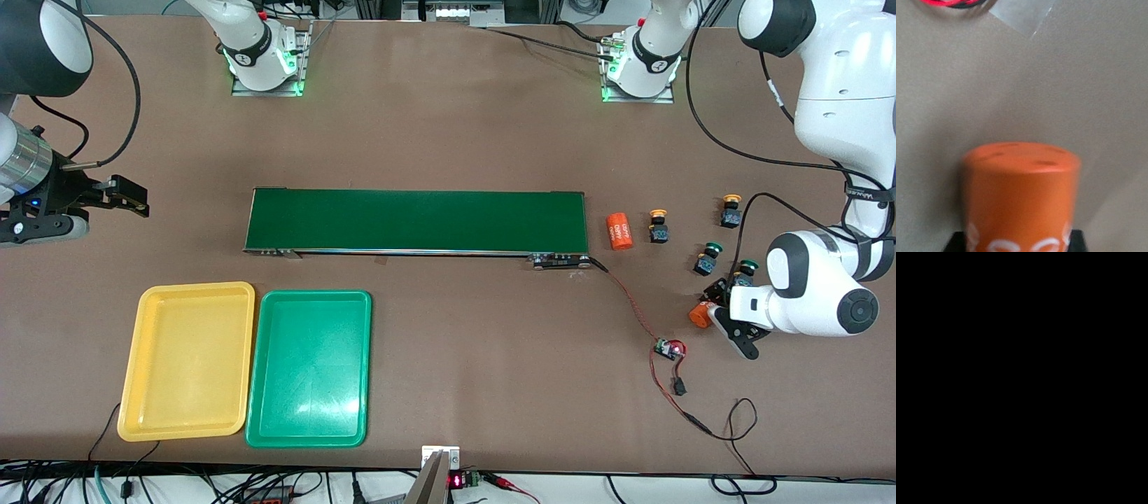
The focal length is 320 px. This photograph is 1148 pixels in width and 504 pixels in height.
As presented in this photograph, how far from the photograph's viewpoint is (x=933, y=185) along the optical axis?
0.504 feet

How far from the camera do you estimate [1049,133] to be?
0.16 m

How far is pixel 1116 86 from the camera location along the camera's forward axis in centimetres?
16.1

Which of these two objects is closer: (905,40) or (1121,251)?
(905,40)

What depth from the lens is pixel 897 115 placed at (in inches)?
5.71

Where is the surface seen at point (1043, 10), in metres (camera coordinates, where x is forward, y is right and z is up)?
(0.148, 0.010, 0.054)

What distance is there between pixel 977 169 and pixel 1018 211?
0.073 ft

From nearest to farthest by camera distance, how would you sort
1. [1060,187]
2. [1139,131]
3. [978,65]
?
[1060,187], [978,65], [1139,131]

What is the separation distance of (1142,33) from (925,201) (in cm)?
13.5

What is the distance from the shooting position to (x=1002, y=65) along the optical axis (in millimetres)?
149

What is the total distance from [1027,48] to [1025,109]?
2.9 cm

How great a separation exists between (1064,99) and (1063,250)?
0.07 metres

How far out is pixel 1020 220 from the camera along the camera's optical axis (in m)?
0.12

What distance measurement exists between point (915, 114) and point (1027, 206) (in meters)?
0.07

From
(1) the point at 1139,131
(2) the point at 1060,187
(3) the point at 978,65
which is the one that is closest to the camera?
(2) the point at 1060,187

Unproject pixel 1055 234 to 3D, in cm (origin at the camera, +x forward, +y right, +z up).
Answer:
(12.5, 1.3, -4.3)

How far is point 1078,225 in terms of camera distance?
0.17 meters

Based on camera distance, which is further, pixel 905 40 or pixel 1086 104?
pixel 1086 104

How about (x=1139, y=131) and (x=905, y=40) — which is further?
(x=1139, y=131)

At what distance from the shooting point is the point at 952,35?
5.62 inches

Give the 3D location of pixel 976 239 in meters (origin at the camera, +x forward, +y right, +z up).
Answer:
(0.127, -0.018, -0.045)

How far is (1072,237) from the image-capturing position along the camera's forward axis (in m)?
0.15

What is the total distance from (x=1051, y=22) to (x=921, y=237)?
0.396 feet
